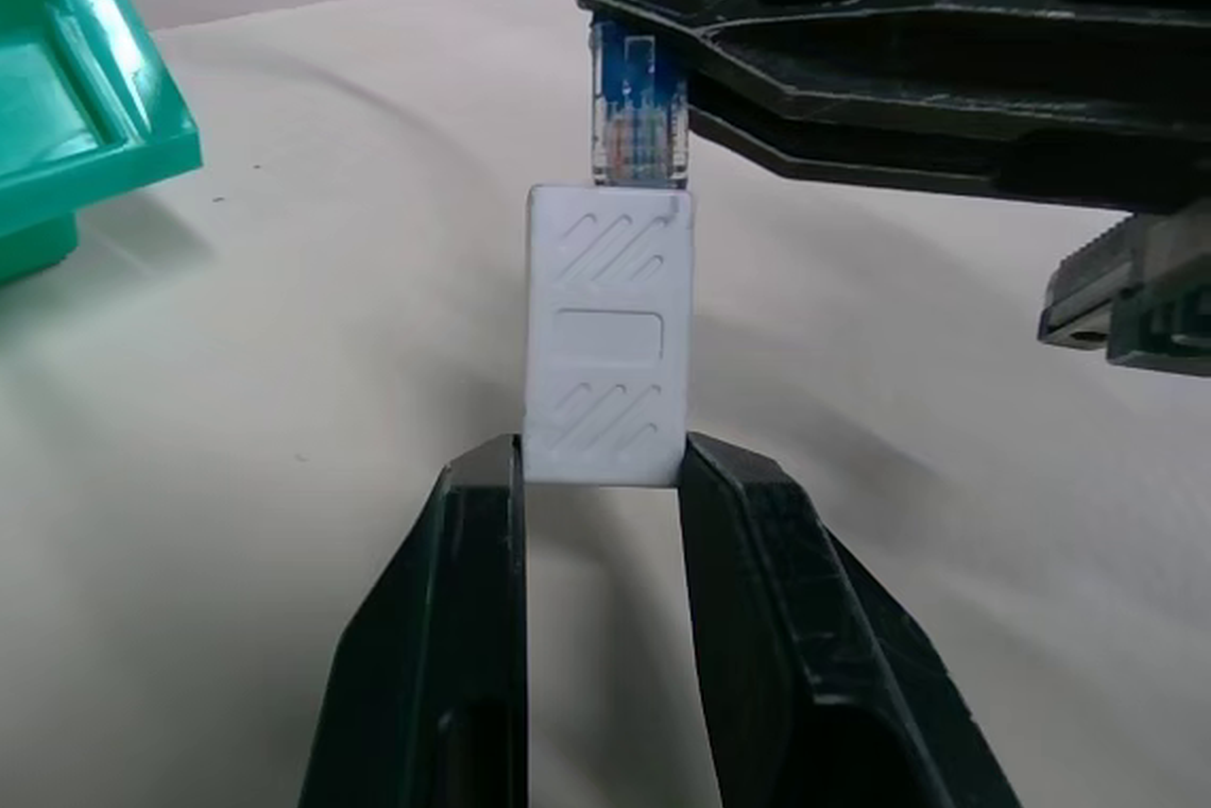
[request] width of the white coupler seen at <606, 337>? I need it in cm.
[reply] about 1.9cm
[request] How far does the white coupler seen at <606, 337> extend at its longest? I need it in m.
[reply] about 0.034m
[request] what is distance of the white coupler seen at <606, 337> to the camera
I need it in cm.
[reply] about 9.7cm
